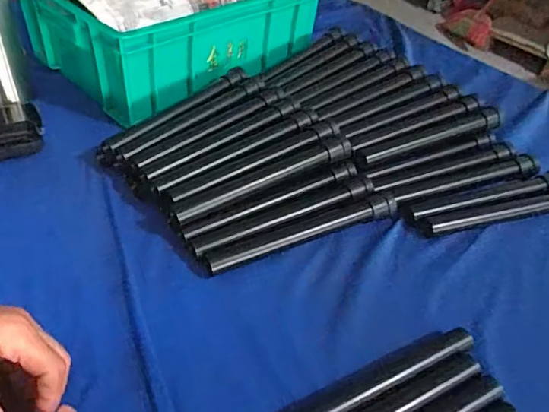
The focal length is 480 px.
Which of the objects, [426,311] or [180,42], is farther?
[180,42]

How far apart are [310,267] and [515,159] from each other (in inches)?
14.27

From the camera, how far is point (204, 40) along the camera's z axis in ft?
2.289

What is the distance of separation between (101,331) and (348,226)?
0.294 m

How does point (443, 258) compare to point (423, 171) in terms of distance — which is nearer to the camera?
point (443, 258)

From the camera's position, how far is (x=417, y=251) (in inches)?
22.50

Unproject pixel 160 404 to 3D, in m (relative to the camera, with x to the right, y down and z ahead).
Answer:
(-0.097, 0.168, 0.412)

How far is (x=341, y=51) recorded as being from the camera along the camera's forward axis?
2.716 ft

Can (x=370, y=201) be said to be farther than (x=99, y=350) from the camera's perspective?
Yes

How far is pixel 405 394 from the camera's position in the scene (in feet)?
1.388

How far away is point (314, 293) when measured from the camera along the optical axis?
515 millimetres

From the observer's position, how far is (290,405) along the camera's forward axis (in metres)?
0.419

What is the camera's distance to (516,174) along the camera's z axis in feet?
2.175

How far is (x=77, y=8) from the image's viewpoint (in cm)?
64.9

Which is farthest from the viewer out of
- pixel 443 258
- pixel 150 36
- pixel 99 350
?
pixel 150 36

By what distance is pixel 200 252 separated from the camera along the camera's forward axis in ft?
1.722

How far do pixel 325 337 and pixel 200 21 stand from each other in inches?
17.98

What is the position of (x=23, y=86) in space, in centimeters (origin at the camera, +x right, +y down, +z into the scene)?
(-39.0, -18.6, 75.2)

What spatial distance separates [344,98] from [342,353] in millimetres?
409

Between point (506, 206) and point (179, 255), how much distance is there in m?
0.416

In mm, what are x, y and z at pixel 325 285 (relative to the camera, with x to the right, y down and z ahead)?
(56, 86, 524)

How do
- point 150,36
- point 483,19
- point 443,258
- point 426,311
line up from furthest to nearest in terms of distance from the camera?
point 483,19 > point 150,36 > point 443,258 > point 426,311

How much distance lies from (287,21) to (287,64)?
0.077 metres
